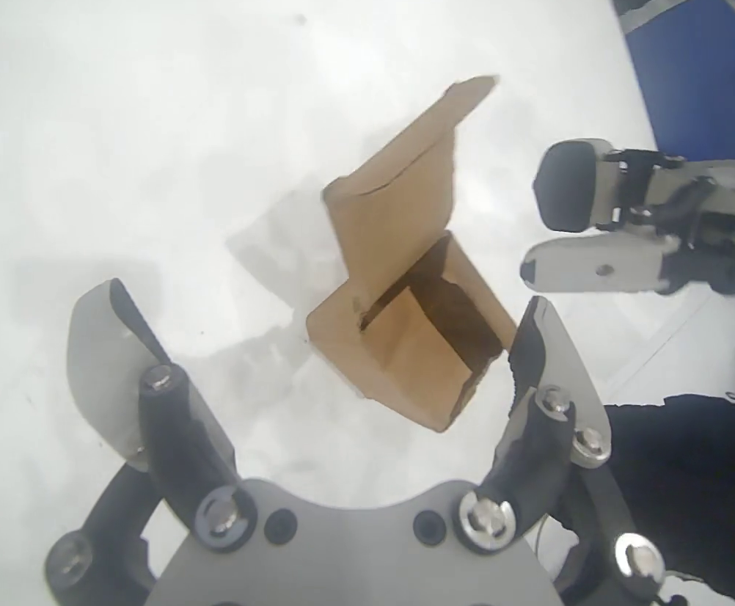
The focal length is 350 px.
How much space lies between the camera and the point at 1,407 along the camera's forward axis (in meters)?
0.167

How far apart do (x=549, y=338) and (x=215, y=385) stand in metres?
0.188

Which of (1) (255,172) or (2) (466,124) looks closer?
(1) (255,172)

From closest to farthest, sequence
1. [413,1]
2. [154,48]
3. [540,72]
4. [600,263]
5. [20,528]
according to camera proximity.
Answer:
[600,263] < [20,528] < [154,48] < [413,1] < [540,72]

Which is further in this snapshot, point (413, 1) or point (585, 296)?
point (585, 296)

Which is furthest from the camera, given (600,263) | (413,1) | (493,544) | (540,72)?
(540,72)

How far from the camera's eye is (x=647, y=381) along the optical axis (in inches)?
67.67

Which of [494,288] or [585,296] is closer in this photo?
[494,288]

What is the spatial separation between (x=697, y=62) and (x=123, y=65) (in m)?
0.747

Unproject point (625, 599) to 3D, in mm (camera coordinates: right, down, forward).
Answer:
(44, 51, 58)

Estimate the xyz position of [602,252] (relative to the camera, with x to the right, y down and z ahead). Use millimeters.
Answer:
(89, -19, 131)

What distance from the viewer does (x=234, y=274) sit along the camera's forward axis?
0.723ft

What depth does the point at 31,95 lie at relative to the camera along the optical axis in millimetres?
170

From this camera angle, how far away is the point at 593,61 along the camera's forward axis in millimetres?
403

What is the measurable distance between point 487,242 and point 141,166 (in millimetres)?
274

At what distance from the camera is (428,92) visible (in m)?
0.290

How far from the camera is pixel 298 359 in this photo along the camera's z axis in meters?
0.239

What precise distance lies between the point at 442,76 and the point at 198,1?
0.655ft

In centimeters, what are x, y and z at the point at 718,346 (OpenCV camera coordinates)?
(220.9, 28.1, 213.3)

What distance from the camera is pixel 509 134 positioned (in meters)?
0.334

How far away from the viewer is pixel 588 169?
0.673ft

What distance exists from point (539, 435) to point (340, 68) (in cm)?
27.8

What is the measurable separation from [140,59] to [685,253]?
0.295m
